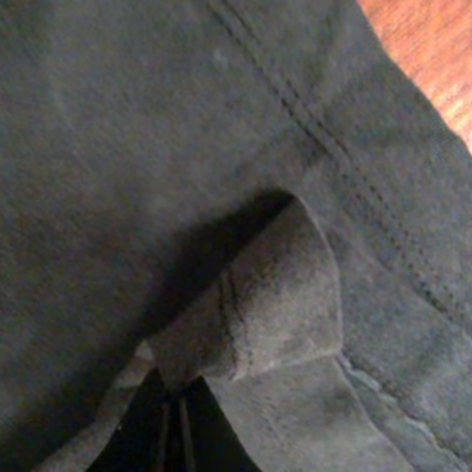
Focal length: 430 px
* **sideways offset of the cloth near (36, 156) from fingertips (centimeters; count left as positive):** 3.7
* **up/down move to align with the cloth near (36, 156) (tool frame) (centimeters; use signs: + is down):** -4.2
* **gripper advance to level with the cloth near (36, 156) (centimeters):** 4.2
